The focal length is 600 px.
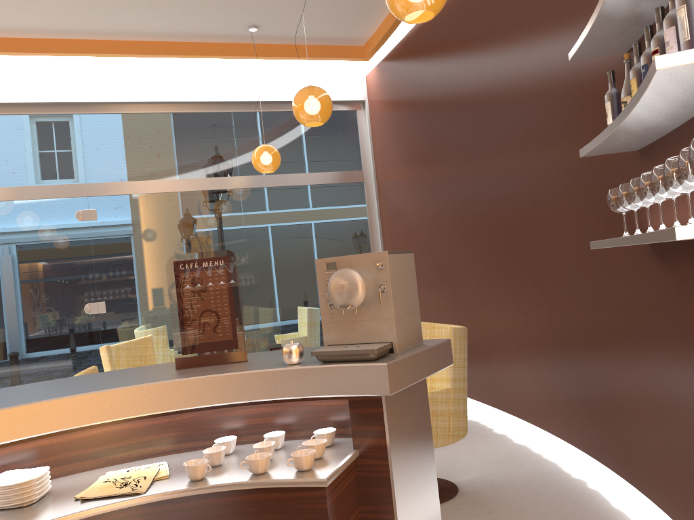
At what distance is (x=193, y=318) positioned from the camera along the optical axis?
7.18ft

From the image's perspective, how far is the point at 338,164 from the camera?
290 inches

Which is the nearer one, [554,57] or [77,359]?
[554,57]

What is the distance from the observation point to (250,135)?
7046 millimetres

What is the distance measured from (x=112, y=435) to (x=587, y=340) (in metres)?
2.73

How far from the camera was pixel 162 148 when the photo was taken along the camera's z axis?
6.72 m

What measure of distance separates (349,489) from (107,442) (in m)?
0.83

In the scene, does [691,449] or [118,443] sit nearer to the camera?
[118,443]

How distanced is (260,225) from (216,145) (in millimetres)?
1043

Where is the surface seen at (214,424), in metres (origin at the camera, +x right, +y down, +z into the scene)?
(-0.46, 0.58, 2.11)

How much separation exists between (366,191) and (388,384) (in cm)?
579

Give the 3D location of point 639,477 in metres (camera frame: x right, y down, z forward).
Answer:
(1.51, 1.12, 3.10)

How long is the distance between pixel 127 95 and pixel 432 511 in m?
5.83

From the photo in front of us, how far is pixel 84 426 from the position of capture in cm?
183

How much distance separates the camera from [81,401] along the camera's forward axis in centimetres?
183

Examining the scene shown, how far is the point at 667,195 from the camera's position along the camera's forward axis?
1981 millimetres

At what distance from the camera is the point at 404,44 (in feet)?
20.7

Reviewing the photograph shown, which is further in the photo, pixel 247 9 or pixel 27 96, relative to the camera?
pixel 27 96

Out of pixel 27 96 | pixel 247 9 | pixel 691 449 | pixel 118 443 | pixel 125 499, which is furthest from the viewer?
pixel 27 96

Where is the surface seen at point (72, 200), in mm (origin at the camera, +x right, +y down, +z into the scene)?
(-2919, -631, 6399)

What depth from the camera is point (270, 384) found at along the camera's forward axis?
75.9 inches

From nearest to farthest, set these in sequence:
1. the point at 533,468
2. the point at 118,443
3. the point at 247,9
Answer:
1. the point at 118,443
2. the point at 533,468
3. the point at 247,9

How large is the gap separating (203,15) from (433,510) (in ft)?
16.9
